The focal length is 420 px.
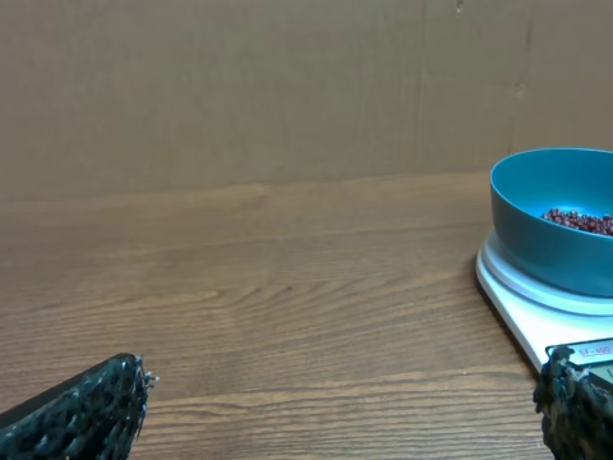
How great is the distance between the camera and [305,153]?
1.998ft

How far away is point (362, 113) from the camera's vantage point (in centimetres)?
57.9

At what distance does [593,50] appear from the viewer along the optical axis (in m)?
0.53

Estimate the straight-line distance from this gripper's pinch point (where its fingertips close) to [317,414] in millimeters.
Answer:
206

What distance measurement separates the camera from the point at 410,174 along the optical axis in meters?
0.62

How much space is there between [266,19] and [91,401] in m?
0.53

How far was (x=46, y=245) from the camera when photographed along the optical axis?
519mm

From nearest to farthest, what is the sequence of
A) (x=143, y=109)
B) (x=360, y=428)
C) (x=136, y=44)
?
(x=360, y=428), (x=136, y=44), (x=143, y=109)

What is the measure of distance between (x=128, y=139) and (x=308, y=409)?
47.0cm

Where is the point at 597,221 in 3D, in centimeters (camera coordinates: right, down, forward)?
(27.4, -0.8, 36.4)

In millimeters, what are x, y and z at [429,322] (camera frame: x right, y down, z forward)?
(105, 79, 344)

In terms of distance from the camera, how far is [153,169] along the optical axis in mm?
620

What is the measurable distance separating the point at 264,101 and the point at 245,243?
21.1 cm

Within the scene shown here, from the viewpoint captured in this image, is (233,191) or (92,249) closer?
(92,249)

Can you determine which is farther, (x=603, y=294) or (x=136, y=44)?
(x=136, y=44)

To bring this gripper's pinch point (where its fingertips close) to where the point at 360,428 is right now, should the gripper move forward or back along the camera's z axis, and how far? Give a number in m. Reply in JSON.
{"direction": "forward", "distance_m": 0.173}

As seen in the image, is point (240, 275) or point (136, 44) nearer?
point (240, 275)

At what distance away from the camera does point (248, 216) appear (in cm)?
53.8

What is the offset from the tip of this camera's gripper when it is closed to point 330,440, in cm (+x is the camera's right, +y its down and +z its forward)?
(0.7, 10.0, 16.9)

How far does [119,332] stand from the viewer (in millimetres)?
373

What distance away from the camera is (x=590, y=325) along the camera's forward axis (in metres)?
0.29

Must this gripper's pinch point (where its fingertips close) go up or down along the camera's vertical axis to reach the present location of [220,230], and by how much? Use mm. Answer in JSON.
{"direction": "up", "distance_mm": 33}

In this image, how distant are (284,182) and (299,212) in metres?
0.11

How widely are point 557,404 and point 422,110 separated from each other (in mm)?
544

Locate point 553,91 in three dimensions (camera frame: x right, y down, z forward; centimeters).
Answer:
(35.5, -20.0, 56.1)

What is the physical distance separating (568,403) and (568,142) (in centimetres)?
64.7

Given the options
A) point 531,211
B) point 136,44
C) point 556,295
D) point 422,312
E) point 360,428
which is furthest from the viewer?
point 136,44
